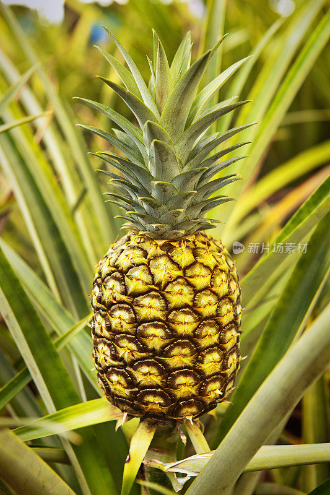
Quick question, how long is the pineapple?
310 mm
In the real world, how wide is the pineapple crown near (168,143)?
136 mm
How far is the pineapple crown near (168,143) from me, looking through this camera?
355 mm
